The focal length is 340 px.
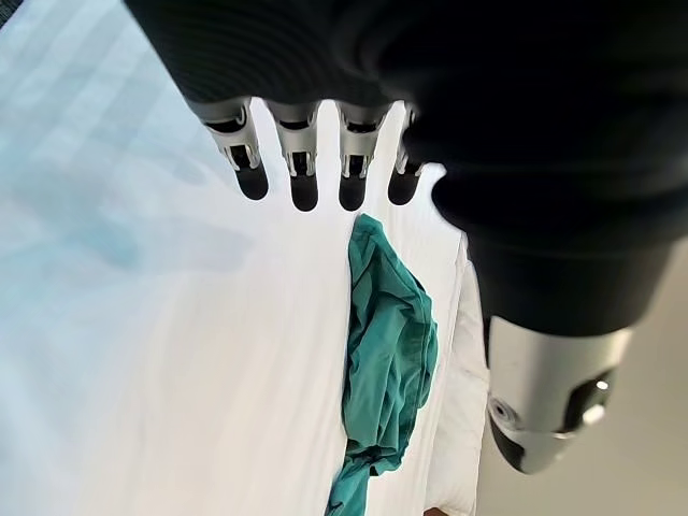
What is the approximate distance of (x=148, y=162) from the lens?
20.6 cm

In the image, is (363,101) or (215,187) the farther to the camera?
(215,187)

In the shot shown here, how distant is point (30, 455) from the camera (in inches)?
6.20

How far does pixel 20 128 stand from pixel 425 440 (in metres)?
1.14

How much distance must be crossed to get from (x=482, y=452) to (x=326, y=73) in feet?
4.31

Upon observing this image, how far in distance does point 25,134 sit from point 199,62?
16.4 cm

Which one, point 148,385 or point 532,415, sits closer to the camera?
point 532,415

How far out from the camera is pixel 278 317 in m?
0.30

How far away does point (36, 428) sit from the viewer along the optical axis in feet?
0.53

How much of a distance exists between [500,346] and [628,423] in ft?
4.19

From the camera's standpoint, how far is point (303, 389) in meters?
0.36

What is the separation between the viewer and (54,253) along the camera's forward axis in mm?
175

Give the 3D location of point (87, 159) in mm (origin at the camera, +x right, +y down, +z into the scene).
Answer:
(-146, -65, 186)

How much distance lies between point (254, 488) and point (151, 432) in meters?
0.13

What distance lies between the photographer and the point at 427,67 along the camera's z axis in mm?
52

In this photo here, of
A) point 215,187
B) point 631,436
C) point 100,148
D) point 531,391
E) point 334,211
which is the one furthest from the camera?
point 631,436

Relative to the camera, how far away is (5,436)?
15.4cm

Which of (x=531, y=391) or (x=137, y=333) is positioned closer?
(x=531, y=391)

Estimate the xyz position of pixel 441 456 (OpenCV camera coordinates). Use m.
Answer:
(0.291, 0.582, 1.097)

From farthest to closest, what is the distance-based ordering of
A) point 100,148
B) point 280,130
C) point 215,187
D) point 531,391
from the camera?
point 215,187 > point 100,148 > point 280,130 > point 531,391

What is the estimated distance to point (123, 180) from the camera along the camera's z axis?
0.20 meters

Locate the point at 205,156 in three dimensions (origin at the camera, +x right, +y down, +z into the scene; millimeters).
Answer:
(-100, -83, 231)

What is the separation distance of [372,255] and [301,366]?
17.9 cm
